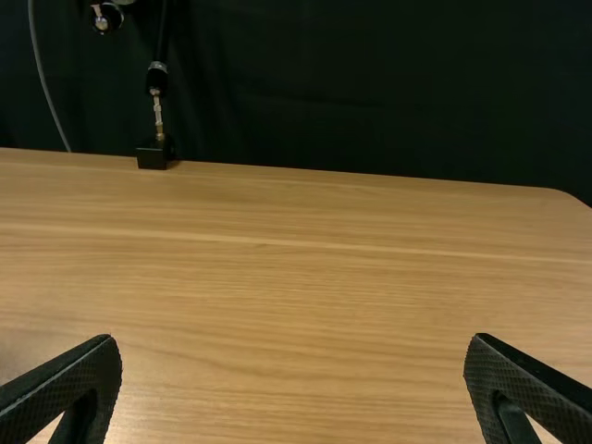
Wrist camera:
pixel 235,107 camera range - 681 millimetres.
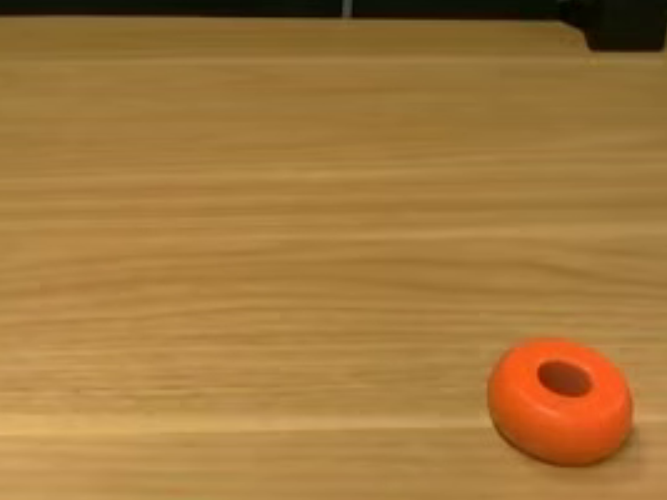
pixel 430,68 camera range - 560 millimetres.
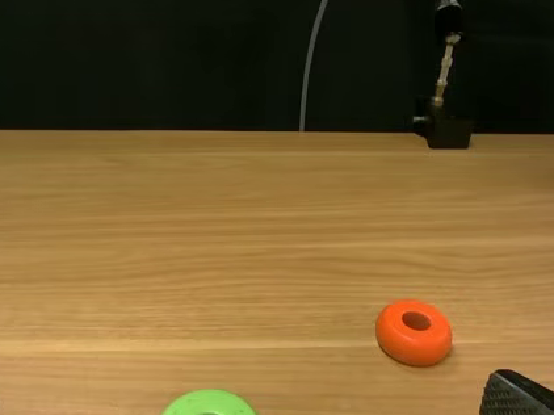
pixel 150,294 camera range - 341 millimetres.
